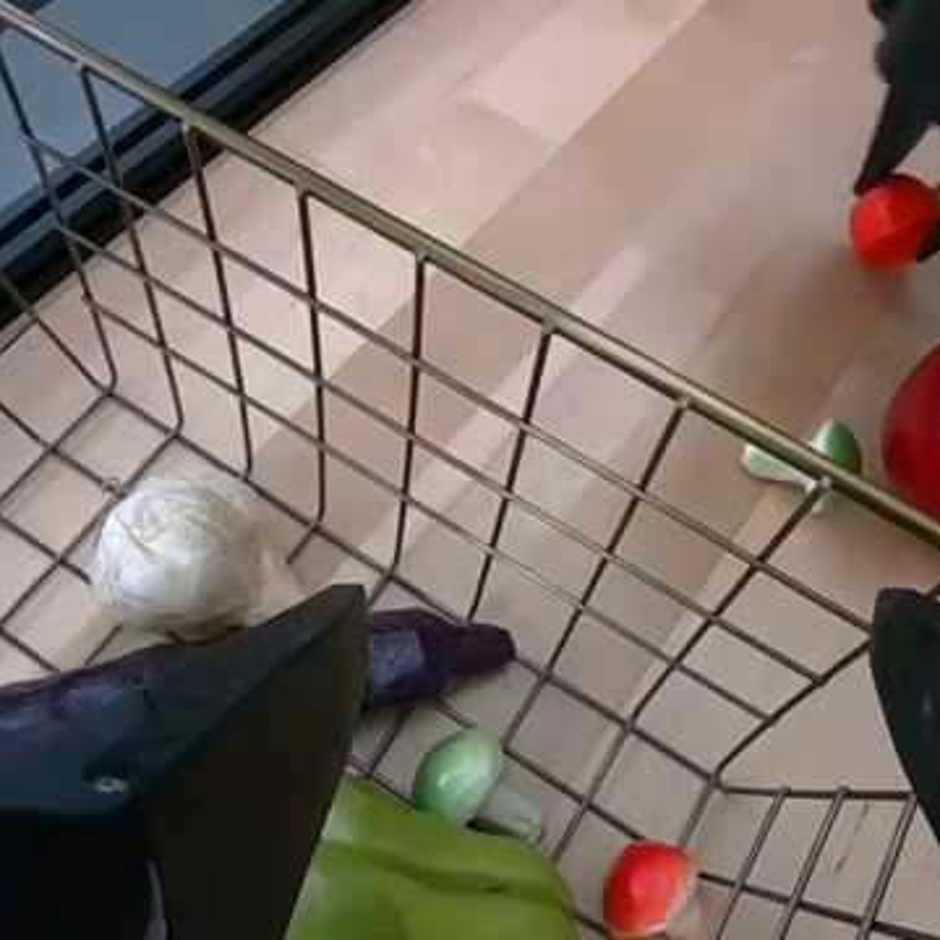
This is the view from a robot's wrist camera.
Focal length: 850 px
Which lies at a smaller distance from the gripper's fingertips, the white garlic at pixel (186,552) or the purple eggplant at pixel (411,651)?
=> purple eggplant
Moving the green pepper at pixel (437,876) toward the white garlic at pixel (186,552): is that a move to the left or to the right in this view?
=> left
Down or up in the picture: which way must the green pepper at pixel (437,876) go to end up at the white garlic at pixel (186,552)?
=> up
